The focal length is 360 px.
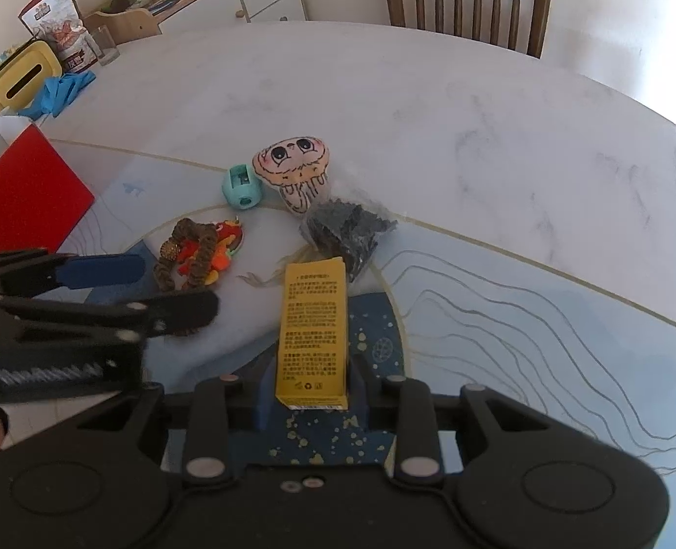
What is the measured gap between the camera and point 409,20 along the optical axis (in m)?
0.839

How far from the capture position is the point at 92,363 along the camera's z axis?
0.091 metres

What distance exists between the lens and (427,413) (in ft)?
0.252

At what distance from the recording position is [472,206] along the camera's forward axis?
0.230 m

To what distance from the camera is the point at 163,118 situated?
35.1 centimetres

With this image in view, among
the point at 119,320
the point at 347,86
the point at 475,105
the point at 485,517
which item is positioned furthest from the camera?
the point at 347,86

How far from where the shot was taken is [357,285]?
0.213m

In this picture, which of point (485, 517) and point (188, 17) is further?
point (188, 17)

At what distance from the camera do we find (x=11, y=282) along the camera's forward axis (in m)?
0.126

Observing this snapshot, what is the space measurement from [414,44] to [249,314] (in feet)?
1.156

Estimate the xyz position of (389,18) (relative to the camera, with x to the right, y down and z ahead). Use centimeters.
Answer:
(17.2, -79.3, 92.0)

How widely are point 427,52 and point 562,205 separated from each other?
0.237m

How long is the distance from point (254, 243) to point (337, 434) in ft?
0.440

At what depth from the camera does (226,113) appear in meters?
0.329

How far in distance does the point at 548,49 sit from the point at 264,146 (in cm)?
100.0

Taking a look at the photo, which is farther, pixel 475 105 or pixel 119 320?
pixel 475 105

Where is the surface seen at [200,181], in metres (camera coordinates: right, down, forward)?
(-0.113, -0.077, 0.280)
